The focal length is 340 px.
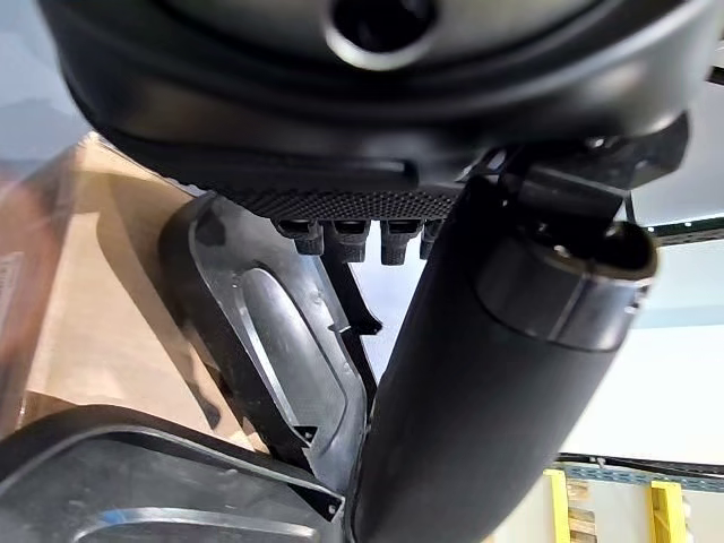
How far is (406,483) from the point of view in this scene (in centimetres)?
7.7

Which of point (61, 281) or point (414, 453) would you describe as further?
point (61, 281)

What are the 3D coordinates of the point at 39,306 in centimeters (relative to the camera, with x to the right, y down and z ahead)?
(-17.1, 1.1, 17.1)

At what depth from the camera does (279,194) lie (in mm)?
77

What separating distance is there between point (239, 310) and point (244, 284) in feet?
0.065

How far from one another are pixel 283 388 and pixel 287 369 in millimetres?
16

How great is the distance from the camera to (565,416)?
62 mm

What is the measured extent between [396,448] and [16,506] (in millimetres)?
166

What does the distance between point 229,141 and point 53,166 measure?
8.79 inches

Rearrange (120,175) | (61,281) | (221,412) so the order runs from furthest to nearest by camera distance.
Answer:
(221,412), (120,175), (61,281)

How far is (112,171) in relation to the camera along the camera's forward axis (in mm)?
199

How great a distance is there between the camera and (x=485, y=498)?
74 mm

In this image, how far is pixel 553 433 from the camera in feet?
0.210

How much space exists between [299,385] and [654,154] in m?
0.283

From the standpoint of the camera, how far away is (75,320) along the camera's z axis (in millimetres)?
178

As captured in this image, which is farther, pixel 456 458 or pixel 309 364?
pixel 309 364

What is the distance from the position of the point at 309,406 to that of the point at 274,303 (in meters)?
0.095

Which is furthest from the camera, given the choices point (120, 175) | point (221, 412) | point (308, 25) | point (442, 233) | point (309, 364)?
point (309, 364)

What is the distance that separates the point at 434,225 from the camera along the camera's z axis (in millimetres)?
126

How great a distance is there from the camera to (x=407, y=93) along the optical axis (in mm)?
43

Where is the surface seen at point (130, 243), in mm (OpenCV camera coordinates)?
(-146, -24, 202)

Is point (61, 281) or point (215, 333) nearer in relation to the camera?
point (61, 281)

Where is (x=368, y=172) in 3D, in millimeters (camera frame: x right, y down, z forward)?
(-2, -18, 55)
